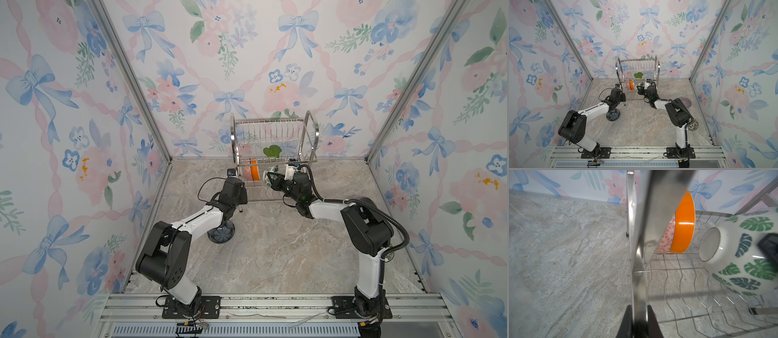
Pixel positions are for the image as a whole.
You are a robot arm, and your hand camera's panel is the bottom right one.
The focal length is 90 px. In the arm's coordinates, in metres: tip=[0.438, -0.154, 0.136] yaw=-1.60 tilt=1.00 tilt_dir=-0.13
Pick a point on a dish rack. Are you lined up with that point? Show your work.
Dish rack: at (638, 283)
Going straight down, the gripper lands at: (640, 310)
Error right in the image ≈ -0.005 m
Error up in the image ≈ 0.017 m
Image right, in the arm's axes = (cos(yaw), sin(yaw)) = (cos(-1.60), sin(-1.60)) = (-0.029, -1.000)
Image up, in the arm's axes = (-sin(yaw), cos(yaw)) = (1.000, -0.029)
Move = error right * image right + error up * image up = -0.005 * (-0.029, -1.000) + 0.017 * (1.000, -0.029) = (0.017, 0.005) m
Goal = tip + move = (0.438, -0.154) + (0.017, 0.005) = (0.455, -0.149) m
Distance to move = sqrt(0.017^2 + 0.005^2) = 0.018 m
Lined up (within 0.02 m)? 0.018 < 0.02, so yes
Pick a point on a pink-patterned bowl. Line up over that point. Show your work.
Pink-patterned bowl: at (667, 238)
Going straight down, the gripper lands at: (640, 310)
Error right in the image ≈ 0.043 m
Error up in the image ≈ 0.093 m
Image right, in the arm's axes = (cos(yaw), sin(yaw)) = (cos(-1.60), sin(-1.60)) = (-0.029, -1.000)
Image up, in the arm's axes = (-sin(yaw), cos(yaw)) = (1.000, -0.029)
Move = error right * image right + error up * image up = 0.043 * (-0.029, -1.000) + 0.093 * (1.000, -0.029) = (0.092, -0.046) m
Goal = tip + move = (0.438, -0.154) + (0.092, -0.046) = (0.530, -0.200) m
Distance to move = sqrt(0.092^2 + (-0.046)^2) = 0.103 m
Lined up to begin with (within 0.02 m)? 0.103 >= 0.02, so no
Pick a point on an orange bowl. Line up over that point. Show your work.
Orange bowl: at (683, 228)
Going straight down, the gripper lands at: (640, 310)
Error right in the image ≈ 0.065 m
Error up in the image ≈ 0.103 m
Image right, in the arm's axes = (cos(yaw), sin(yaw)) = (cos(-1.60), sin(-1.60)) = (-0.029, -1.000)
Image up, in the arm's axes = (-sin(yaw), cos(yaw)) = (1.000, -0.029)
Move = error right * image right + error up * image up = 0.065 * (-0.029, -1.000) + 0.103 * (1.000, -0.029) = (0.101, -0.068) m
Goal = tip + move = (0.438, -0.154) + (0.101, -0.068) = (0.539, -0.222) m
Distance to move = sqrt(0.101^2 + (-0.068)^2) = 0.122 m
Lined up to begin with (within 0.02 m)? 0.122 >= 0.02, so no
